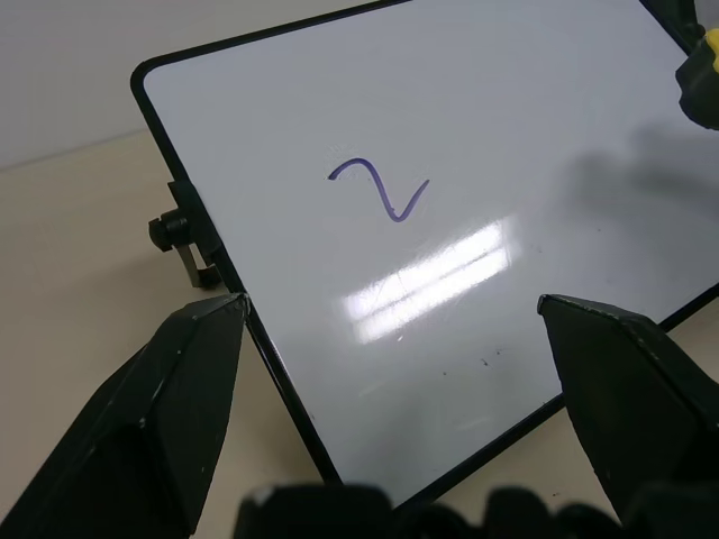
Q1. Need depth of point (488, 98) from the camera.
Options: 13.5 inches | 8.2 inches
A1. 8.2 inches

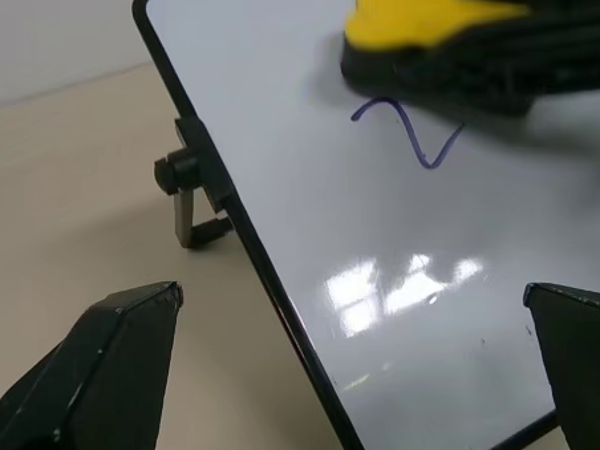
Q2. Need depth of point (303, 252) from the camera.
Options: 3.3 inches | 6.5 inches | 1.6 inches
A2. 6.5 inches

